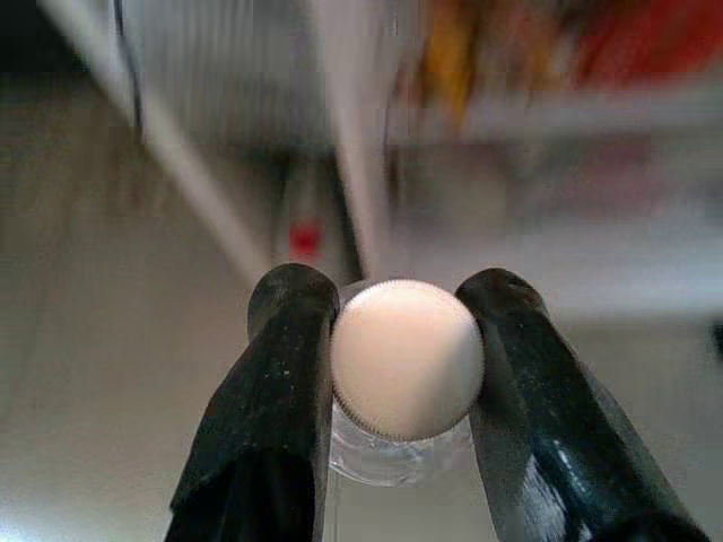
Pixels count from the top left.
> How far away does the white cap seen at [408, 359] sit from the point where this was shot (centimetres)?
8.0 cm, roughly.
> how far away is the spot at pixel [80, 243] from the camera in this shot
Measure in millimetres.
961 mm, roughly.
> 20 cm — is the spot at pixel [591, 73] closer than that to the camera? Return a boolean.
False
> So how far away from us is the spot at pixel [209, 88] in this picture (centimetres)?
The depth is 28.4 cm.
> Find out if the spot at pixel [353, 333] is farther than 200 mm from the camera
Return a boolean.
False
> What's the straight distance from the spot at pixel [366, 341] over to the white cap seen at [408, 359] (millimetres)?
Estimated: 8 mm.
